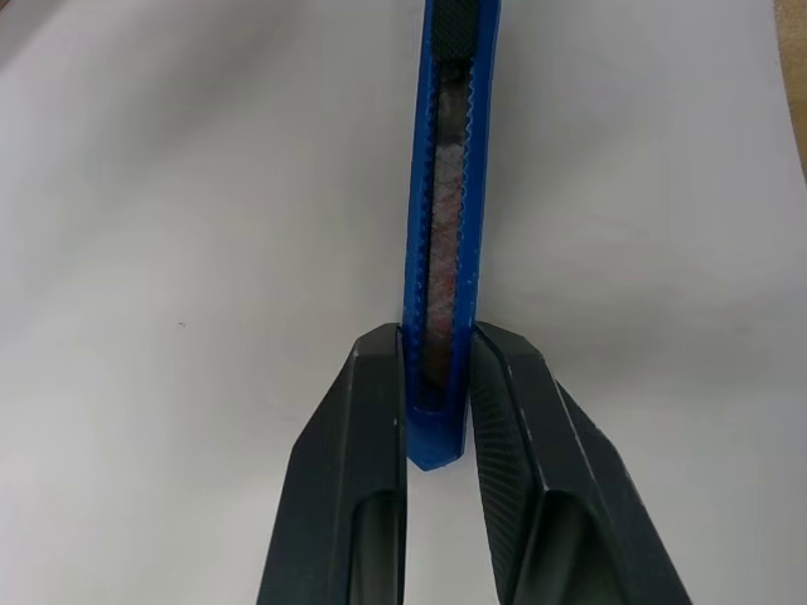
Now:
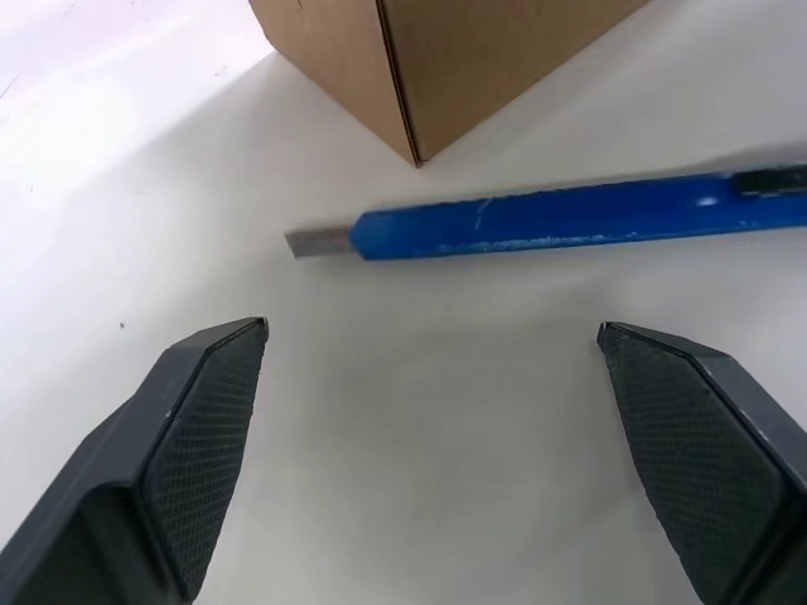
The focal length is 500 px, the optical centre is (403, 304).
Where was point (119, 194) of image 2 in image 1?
out of view
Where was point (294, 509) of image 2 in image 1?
out of view
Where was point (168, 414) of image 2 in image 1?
on the gripper
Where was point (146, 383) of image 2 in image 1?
on the gripper
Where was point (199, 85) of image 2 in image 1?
out of view
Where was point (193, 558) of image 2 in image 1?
on the gripper
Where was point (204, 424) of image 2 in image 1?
on the gripper
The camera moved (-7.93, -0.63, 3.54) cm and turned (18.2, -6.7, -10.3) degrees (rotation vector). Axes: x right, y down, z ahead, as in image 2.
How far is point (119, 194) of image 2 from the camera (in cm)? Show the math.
Match in image 1: out of view, so can't triangulate
Depth ≈ 15.8 cm
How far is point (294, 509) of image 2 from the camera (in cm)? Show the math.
Match in image 1: out of view, so can't triangulate
Depth ≈ 8.7 cm
